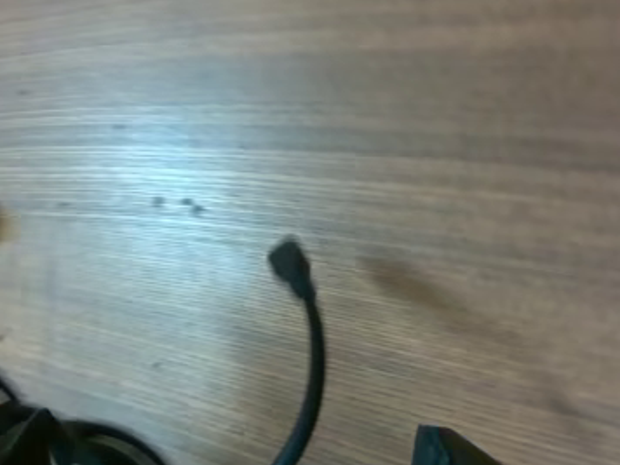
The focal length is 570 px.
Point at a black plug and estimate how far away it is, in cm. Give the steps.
Location: (288, 258)
Edge pixels: (279, 243), (307, 300)
Size in the image = √((307 − 279)² + (300 − 243)²) = 64 px
Real size ≈ 3.2 cm
Distance from the camera = focal length × real size ÷ size in the image = 570 × 3.2 ÷ 64 = 28.5 cm
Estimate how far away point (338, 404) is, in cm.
27.1
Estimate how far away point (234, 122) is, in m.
0.311
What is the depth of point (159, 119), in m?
0.335
